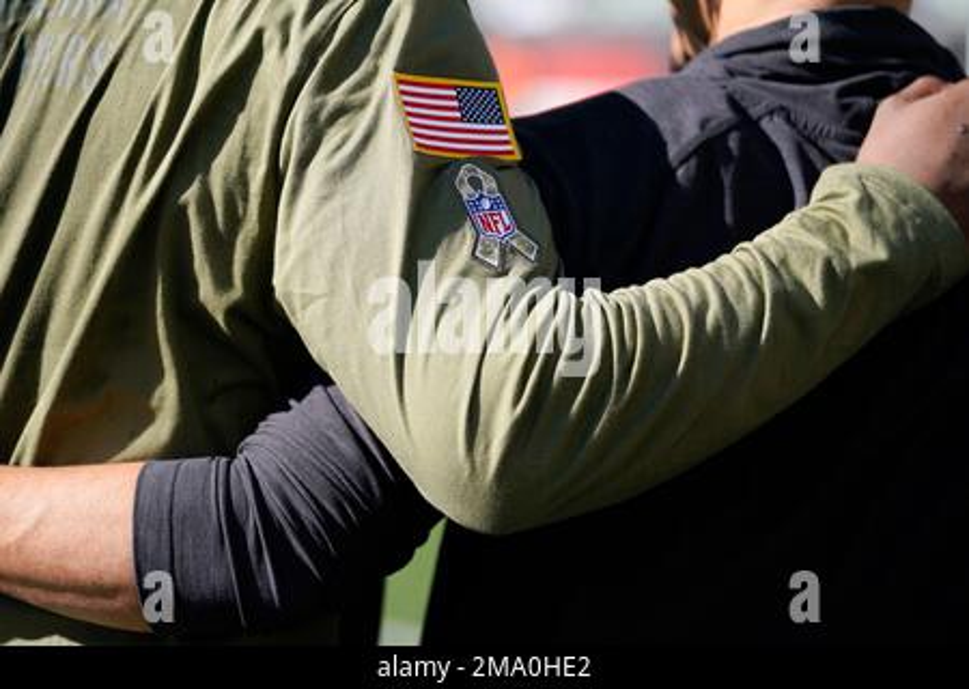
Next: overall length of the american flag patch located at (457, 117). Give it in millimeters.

Probably 90 millimeters.

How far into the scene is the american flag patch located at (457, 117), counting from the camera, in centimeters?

Its depth is about 165.6 centimeters.

